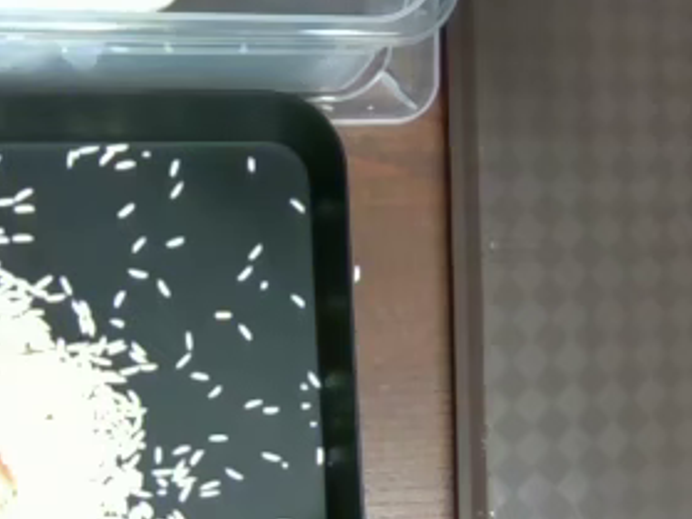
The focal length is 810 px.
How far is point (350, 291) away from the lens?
0.305 metres

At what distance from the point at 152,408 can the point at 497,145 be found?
0.539ft

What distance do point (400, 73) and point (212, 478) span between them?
16.8cm

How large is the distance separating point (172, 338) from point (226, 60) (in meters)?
0.104

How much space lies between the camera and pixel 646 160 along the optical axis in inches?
12.97

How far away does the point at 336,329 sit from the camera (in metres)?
0.310

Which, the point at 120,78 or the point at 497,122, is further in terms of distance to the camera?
the point at 497,122

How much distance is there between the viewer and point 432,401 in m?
0.316

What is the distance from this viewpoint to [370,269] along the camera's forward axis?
316 millimetres

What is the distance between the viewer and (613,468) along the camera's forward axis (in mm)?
322

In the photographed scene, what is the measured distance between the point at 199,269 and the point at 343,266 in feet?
0.170

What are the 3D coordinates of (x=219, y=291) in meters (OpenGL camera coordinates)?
(-0.045, -0.012, -0.310)

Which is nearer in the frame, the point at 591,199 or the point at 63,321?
the point at 63,321

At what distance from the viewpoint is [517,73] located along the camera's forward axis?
32.6 centimetres

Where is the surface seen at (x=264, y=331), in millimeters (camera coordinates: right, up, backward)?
(-29, -27, -311)

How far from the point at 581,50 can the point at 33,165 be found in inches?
8.41

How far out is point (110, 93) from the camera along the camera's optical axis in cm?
29.4

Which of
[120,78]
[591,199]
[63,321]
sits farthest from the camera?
[591,199]

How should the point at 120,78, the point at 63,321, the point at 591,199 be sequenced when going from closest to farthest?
the point at 120,78
the point at 63,321
the point at 591,199

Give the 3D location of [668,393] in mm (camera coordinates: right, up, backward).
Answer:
(137, -57, -326)

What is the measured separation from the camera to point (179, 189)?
0.310 metres

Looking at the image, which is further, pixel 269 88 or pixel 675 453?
pixel 675 453

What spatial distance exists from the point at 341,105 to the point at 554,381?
13.9cm
